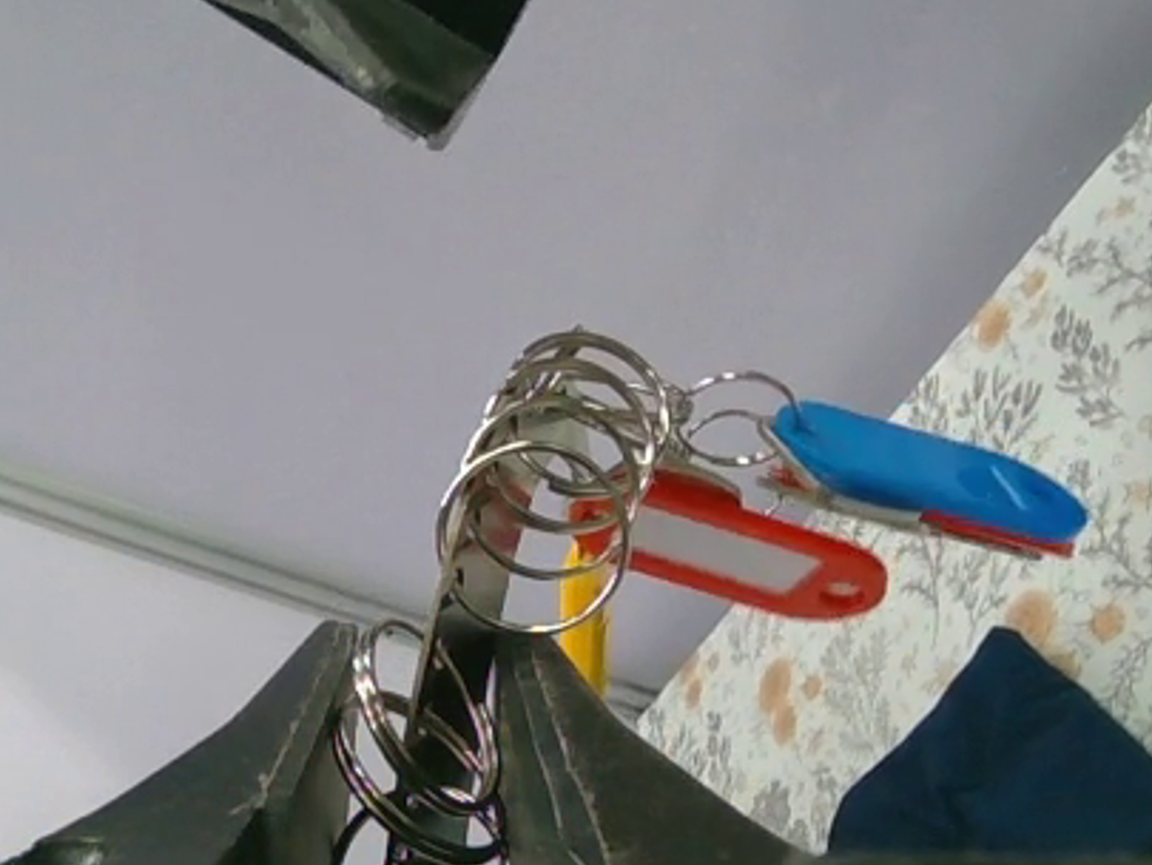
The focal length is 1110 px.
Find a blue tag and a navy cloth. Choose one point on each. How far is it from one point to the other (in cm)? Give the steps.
Blue tag: pixel (874, 462), depth ≈ 15.3 cm
Navy cloth: pixel (1019, 769), depth ≈ 51.9 cm
Difference in the image plane ≈ 24.7 cm
Depth difference = 51.9 - 15.3 = 36.6 cm
Distance = √(difference in the image plane² + depth difference²) = √(24.7² + 36.6²) = 44.2 cm
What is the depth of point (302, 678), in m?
0.119
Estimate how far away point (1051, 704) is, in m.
0.526
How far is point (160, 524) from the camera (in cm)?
103.6
